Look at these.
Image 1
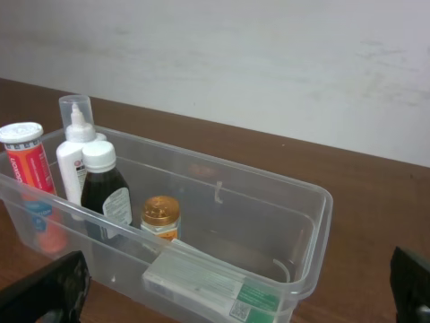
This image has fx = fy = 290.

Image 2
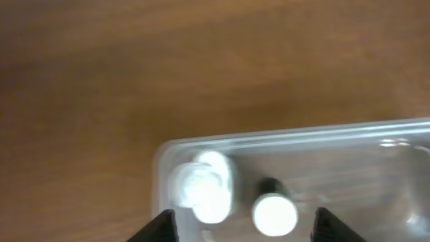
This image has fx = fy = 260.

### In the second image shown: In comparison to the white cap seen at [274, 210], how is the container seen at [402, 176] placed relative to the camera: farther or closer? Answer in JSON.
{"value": "farther"}

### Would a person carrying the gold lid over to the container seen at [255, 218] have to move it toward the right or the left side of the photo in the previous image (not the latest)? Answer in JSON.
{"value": "right"}

